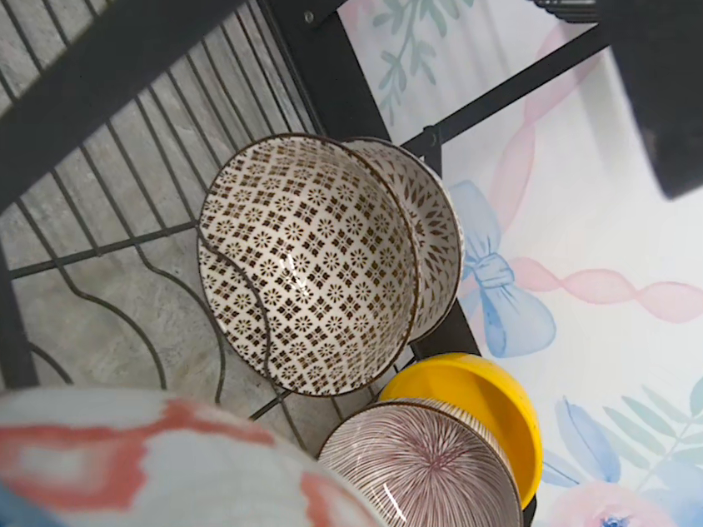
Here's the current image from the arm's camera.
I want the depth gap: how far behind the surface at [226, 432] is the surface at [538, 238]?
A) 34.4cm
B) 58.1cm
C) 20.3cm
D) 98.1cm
A)
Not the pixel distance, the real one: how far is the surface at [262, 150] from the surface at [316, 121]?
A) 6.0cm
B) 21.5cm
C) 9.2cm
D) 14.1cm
D)
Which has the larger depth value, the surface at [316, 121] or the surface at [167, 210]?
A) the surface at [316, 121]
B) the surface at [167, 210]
A)
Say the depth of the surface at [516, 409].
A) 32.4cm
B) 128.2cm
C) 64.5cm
A)
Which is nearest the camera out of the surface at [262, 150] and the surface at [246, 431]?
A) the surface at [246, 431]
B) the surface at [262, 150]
A)
